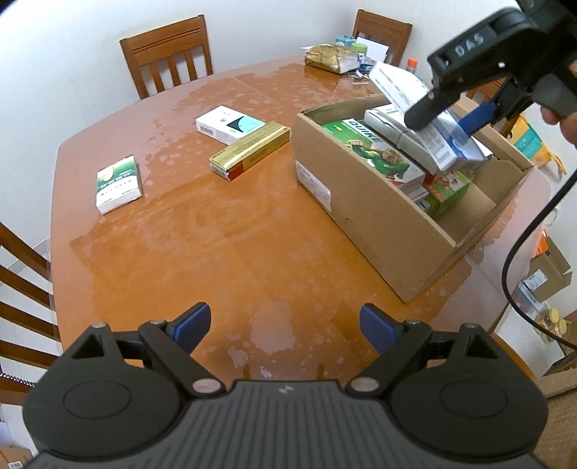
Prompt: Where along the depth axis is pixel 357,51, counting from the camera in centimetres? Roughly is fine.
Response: 57 cm or so.

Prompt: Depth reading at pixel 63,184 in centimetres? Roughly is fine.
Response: About 36 cm.

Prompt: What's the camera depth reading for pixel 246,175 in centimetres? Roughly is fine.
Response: Depth: 35 cm.

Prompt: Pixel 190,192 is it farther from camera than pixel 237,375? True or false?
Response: True.

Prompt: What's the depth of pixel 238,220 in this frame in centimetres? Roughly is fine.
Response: Its depth is about 31 cm.

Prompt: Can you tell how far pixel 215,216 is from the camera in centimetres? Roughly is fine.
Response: I'd estimate 31 cm.

